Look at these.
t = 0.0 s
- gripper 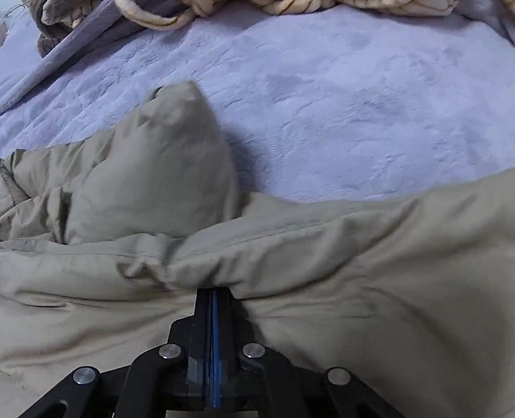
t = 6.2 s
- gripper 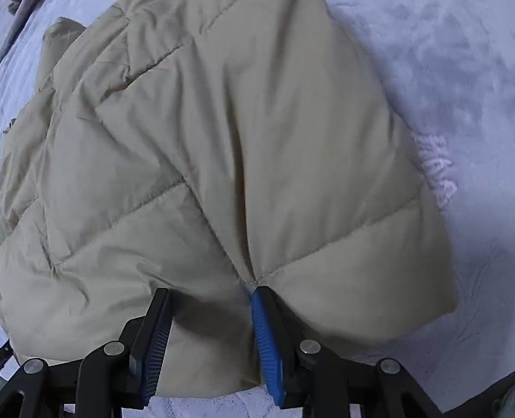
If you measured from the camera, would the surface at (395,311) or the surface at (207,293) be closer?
the surface at (395,311)
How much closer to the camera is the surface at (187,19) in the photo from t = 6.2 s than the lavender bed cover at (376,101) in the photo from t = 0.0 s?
4.8 cm
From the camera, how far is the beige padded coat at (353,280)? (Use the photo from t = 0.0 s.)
approximately 11.7 cm
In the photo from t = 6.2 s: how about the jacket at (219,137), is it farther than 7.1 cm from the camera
yes
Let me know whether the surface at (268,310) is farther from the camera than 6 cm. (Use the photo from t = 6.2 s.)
yes
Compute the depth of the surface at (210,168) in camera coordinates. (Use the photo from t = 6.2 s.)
approximately 11.3 cm
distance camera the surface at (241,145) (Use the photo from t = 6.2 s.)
approximately 11.3 cm
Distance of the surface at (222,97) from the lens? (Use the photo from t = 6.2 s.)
approximately 11.1 cm
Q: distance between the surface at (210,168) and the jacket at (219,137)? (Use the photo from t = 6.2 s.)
approximately 1.4 cm
